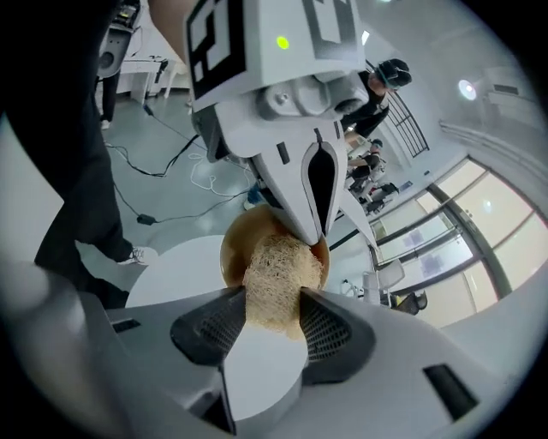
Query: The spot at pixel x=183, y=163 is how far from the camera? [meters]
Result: 1.16 m.
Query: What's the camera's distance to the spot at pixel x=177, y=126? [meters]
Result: 1.35 m.
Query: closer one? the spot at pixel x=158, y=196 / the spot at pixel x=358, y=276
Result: The spot at pixel x=158, y=196.
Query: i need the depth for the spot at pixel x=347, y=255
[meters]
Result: 2.17 m.
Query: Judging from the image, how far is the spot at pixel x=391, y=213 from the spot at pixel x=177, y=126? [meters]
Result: 5.36 m.
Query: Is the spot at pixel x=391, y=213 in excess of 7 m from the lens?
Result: No.
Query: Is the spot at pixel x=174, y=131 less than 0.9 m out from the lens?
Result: No.
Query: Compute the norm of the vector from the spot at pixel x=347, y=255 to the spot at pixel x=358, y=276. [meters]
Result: 0.48 m.
